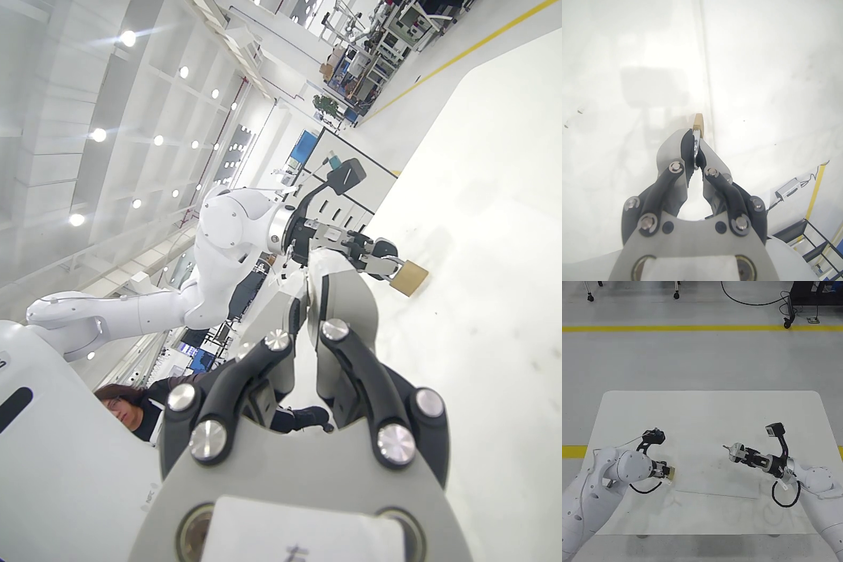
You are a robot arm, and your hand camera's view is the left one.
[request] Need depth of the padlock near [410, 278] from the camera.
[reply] 35 centimeters
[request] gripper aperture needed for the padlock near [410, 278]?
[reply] 3 centimeters
